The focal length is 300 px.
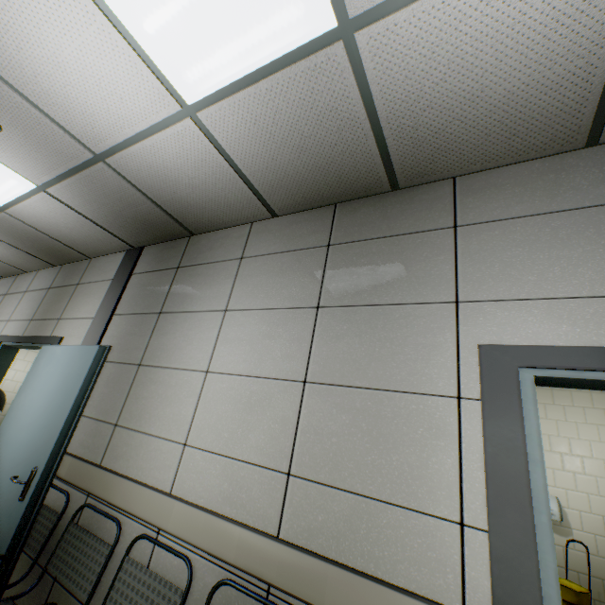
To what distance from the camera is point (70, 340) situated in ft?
11.1

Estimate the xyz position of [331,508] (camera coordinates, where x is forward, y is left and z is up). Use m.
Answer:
(1.44, -0.14, -0.98)

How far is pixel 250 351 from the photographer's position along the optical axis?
210 centimetres

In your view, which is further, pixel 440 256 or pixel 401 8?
pixel 440 256

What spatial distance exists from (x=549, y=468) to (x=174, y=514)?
18.6 ft

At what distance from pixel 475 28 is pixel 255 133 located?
1.19 metres

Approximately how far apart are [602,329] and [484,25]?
1.34 metres

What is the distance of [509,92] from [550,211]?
62cm

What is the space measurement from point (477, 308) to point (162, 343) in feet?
7.74

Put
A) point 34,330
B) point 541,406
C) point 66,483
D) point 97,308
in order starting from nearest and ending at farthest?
point 66,483 → point 97,308 → point 34,330 → point 541,406

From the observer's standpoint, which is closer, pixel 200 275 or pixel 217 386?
pixel 217 386

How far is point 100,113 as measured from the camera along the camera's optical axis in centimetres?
194

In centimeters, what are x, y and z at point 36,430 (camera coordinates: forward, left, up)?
(258, 227, -109)

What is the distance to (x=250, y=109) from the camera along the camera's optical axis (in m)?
1.73

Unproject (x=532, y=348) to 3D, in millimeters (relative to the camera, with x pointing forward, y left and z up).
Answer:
(1324, -1008, -201)

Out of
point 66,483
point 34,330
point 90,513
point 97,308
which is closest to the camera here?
point 90,513

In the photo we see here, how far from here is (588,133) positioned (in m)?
1.54

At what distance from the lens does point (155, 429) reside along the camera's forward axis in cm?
219

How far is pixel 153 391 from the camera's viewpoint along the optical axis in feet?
7.79

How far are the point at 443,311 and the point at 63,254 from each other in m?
4.76

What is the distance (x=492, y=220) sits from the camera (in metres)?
1.68

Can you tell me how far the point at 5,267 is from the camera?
196 inches

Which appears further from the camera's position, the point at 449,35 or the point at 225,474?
the point at 225,474
